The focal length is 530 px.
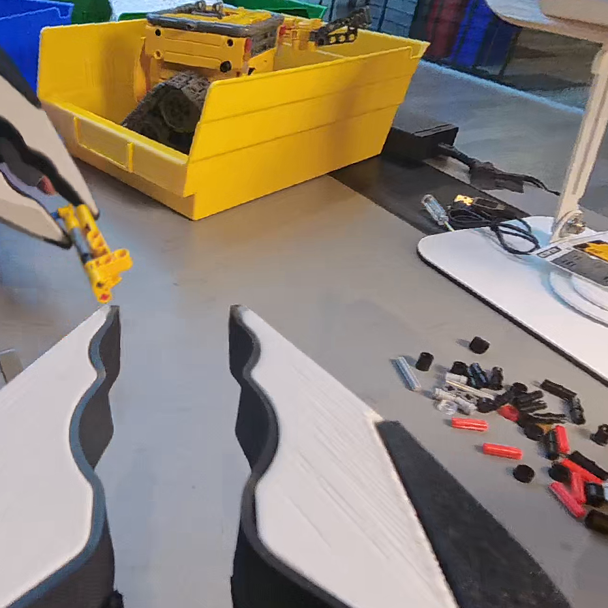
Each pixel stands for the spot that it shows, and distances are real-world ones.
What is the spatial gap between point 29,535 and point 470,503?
0.06m

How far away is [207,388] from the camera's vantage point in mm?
261

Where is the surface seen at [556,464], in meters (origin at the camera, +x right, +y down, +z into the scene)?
(0.107, 0.075, 0.261)

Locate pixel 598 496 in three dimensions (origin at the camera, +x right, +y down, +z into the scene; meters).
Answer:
(0.118, 0.084, 0.249)

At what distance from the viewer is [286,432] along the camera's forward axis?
9.2 centimetres

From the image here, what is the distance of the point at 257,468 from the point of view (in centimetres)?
9.8

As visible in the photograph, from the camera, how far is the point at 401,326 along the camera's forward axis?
341 mm

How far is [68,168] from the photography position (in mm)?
275

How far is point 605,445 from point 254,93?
0.976ft

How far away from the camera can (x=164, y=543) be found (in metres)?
0.18

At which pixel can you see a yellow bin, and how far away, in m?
(232, 143), 0.397 m

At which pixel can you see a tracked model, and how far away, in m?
(205, 62), 0.446 m

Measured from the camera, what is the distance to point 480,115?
3.70m

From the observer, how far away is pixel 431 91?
4.13 metres
